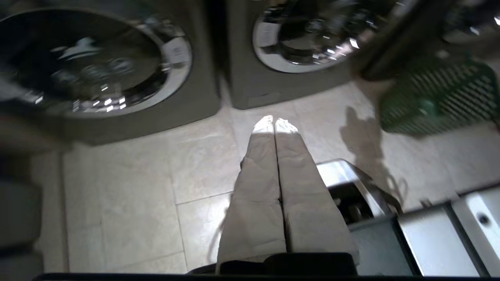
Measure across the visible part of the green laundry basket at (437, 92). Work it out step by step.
Real size ≈ 34.1 cm
Endpoints: (433, 57), (442, 131)
Size in pixels = √((442 - 433)² + (131 - 57)²) = 75 px
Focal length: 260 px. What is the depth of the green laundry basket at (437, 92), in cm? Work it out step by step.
Depth = focal length × real size / size in pixels = 260 × 34.1 / 75 = 118.2 cm
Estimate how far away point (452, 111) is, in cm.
112.8
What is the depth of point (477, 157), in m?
1.28
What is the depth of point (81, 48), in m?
0.62
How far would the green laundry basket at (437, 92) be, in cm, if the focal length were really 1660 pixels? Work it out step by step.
Depth = focal length × real size / size in pixels = 1660 × 34.1 / 75 = 754.7 cm
